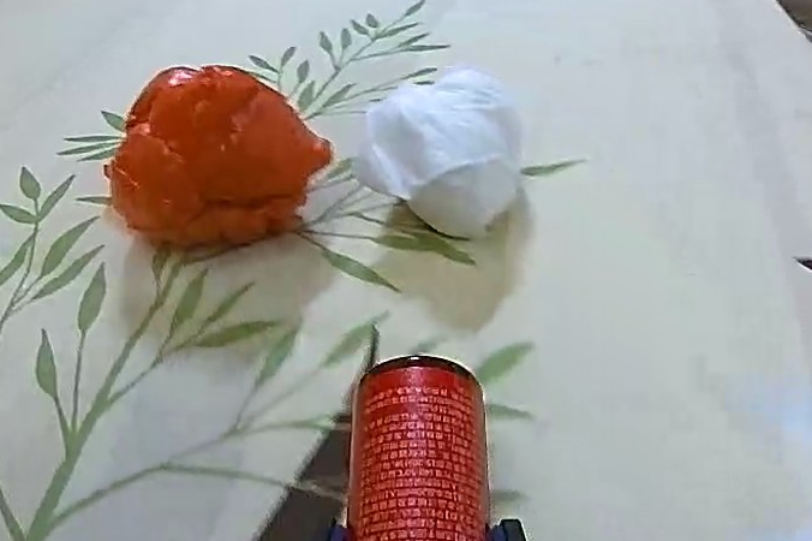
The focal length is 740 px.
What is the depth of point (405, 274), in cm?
18.3
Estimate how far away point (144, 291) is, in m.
0.183
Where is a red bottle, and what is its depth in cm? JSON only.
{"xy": [419, 512], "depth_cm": 11.0}
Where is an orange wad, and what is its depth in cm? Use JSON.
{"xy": [215, 164], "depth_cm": 16.8}
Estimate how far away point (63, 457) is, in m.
0.148
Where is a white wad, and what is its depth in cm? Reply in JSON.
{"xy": [449, 152], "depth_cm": 16.9}
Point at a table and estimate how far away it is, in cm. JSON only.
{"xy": [660, 91], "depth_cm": 24.4}
